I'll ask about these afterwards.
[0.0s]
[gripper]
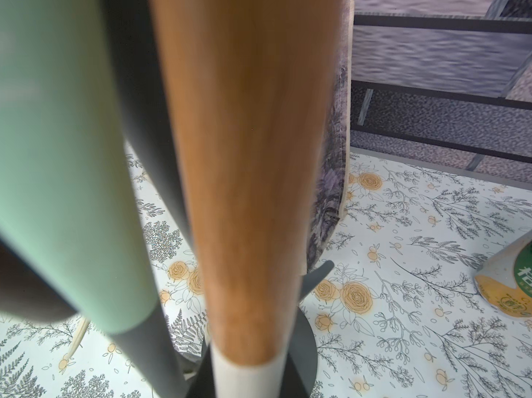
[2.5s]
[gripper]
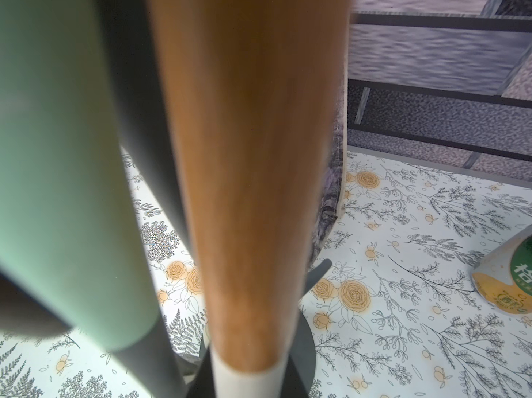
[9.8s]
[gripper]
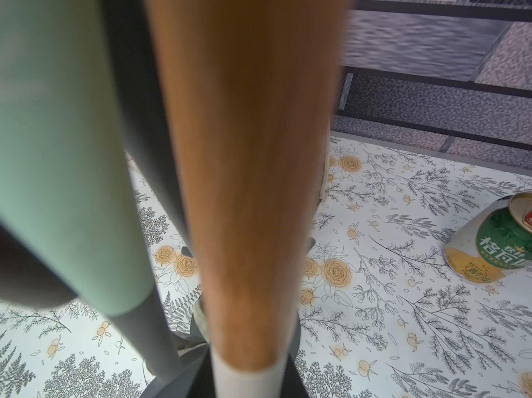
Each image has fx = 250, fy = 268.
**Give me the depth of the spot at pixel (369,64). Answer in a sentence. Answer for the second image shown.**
Along the camera's viewing axis, the spot at pixel (369,64) is 43.5 centimeters out.

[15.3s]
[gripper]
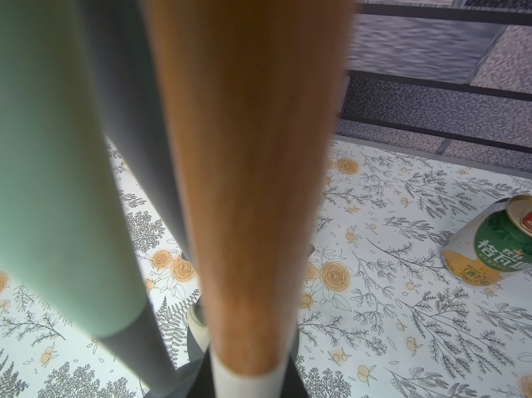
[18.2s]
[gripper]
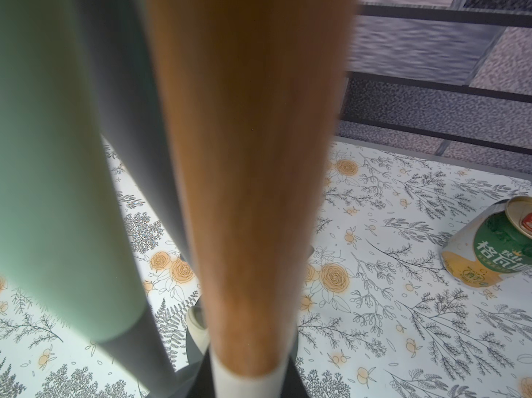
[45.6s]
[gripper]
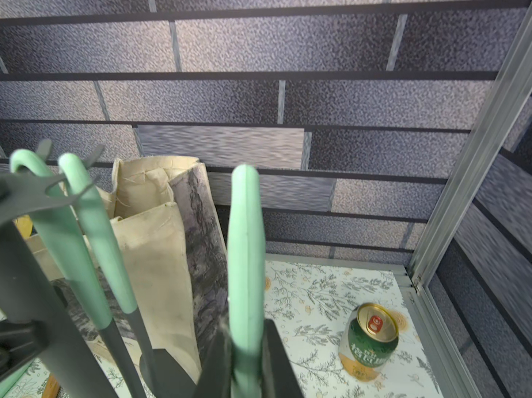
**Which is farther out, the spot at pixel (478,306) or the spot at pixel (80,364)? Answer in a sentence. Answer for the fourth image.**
As for the spot at pixel (478,306) and the spot at pixel (80,364), the farther away is the spot at pixel (478,306).

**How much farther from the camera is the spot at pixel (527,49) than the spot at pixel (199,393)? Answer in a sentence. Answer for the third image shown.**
The offset in depth of the spot at pixel (527,49) relative to the spot at pixel (199,393) is 31.9 centimeters.

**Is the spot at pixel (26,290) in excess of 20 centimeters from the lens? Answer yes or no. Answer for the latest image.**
No.

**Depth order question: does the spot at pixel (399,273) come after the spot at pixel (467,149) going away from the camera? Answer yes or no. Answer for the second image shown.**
No.

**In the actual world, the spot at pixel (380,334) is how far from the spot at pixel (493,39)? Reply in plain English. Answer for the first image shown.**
Straight-line distance, the spot at pixel (380,334) to the spot at pixel (493,39): 40.3 centimeters.

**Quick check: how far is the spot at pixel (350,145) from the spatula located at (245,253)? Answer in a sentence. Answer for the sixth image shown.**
A string stretched from the spot at pixel (350,145) to the spatula located at (245,253) would measure 46.1 centimeters.

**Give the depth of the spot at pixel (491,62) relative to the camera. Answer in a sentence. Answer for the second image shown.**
The spot at pixel (491,62) has a depth from the camera of 38.5 centimeters.

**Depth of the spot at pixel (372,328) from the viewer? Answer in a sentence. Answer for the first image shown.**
The depth at the spot at pixel (372,328) is 32.5 centimeters.

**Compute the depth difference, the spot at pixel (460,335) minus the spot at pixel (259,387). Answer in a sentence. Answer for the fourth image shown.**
Taking the spot at pixel (259,387) as the reference, the spot at pixel (460,335) is farther away by 26.4 centimeters.

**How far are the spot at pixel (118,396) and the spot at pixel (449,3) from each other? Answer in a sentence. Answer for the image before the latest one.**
distance from the spot at pixel (118,396) to the spot at pixel (449,3) is roughly 64.1 centimeters

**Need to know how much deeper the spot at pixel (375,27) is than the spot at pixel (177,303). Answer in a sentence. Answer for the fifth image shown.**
The depth of the spot at pixel (375,27) exceeds that of the spot at pixel (177,303) by 7.4 centimeters.

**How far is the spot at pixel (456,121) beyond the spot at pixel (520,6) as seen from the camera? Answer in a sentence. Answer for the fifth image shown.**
The difference in camera distance, the spot at pixel (456,121) minus the spot at pixel (520,6), is 12.9 centimeters.

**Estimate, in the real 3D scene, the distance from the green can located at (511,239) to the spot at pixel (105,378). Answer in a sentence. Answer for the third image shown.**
In the real scene, the green can located at (511,239) and the spot at pixel (105,378) are separated by 48.3 centimeters, point to point.

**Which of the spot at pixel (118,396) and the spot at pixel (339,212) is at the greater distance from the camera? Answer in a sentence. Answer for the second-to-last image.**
As for the spot at pixel (118,396) and the spot at pixel (339,212), the farther away is the spot at pixel (339,212).

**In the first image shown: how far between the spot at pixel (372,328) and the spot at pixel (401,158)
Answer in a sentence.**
The estimated distance from the spot at pixel (401,158) to the spot at pixel (372,328) is 31.8 centimeters.

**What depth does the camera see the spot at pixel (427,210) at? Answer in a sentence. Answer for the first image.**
From the lens, the spot at pixel (427,210) is about 43.1 centimeters away.

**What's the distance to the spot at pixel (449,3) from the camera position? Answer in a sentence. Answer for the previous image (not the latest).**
Seen from the camera, the spot at pixel (449,3) lies at a depth of 36.4 centimeters.

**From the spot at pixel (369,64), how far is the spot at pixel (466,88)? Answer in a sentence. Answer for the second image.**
The spot at pixel (369,64) and the spot at pixel (466,88) sit about 14.9 centimeters from each other.

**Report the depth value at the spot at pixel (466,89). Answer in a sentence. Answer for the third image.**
Measured from the camera, the spot at pixel (466,89) is 44.0 centimeters away.

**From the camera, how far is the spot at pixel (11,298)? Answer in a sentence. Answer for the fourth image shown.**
Relative to the camera, the spot at pixel (11,298) sits at a depth of 32.3 centimeters.

